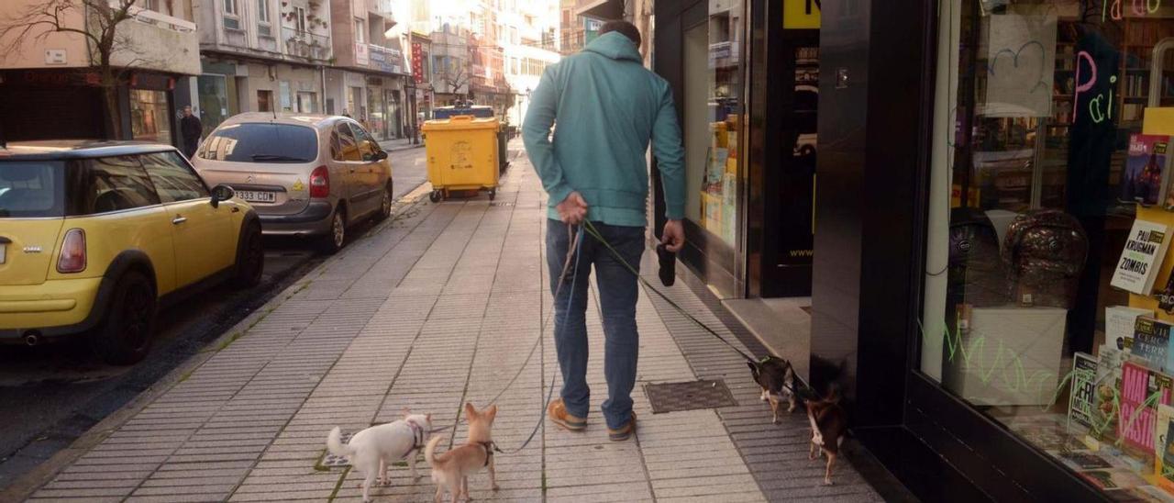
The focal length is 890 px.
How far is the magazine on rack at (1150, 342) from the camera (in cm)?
281.4
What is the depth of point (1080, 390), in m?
3.15
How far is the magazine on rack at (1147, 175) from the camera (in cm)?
289.3
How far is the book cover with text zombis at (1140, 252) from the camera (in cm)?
291.6
